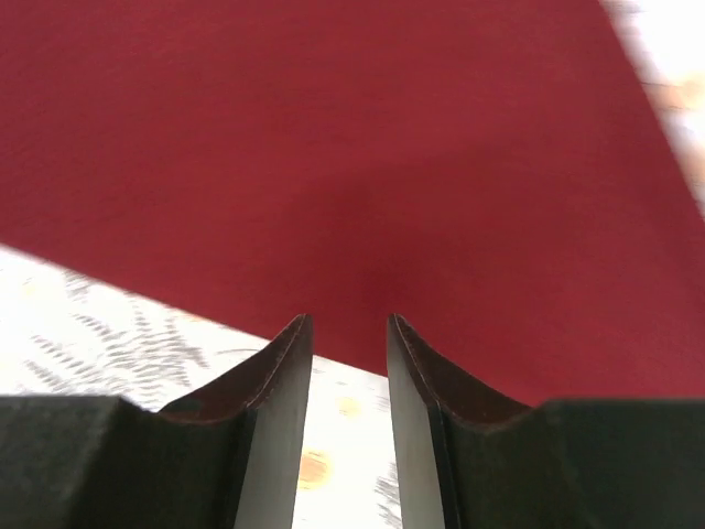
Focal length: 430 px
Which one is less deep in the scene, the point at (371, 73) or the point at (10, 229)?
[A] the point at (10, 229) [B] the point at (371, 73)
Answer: B
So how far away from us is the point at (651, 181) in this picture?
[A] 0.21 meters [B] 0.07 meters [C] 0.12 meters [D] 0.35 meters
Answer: A
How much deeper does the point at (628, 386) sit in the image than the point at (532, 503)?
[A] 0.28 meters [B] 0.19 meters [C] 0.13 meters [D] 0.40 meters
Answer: B
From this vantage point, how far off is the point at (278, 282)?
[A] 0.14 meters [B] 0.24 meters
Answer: B
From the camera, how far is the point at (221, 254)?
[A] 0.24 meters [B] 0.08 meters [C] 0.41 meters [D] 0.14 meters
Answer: A
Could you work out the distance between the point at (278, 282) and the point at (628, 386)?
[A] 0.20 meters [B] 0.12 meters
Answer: A
